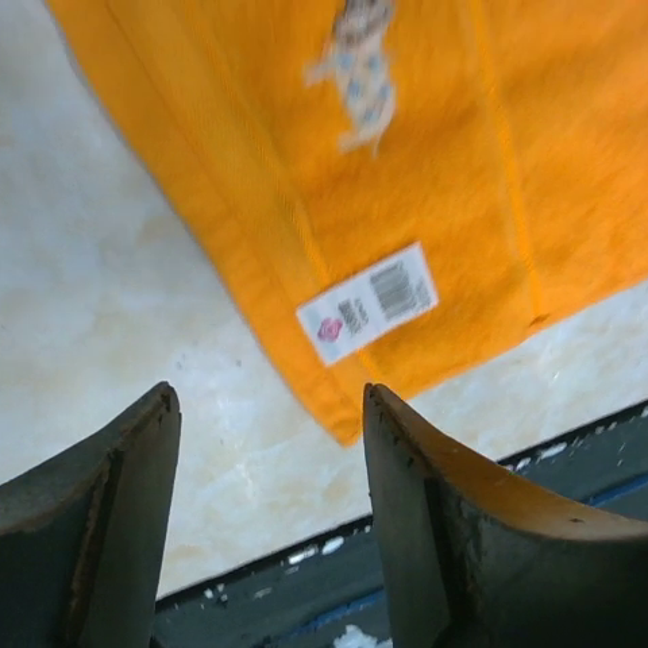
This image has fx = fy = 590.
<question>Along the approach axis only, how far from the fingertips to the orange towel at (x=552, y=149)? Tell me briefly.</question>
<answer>The orange towel at (x=552, y=149) is 3.4 inches ahead.</answer>
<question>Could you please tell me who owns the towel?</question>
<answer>I'm afraid the photo can't show who owns the towel.</answer>
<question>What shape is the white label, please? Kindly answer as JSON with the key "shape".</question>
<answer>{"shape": "rectangular"}</answer>
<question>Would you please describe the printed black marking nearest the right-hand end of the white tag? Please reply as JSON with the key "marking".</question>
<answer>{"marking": "barcode"}</answer>
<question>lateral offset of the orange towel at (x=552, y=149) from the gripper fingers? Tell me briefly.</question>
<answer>Maybe 3.7 inches to the right.</answer>
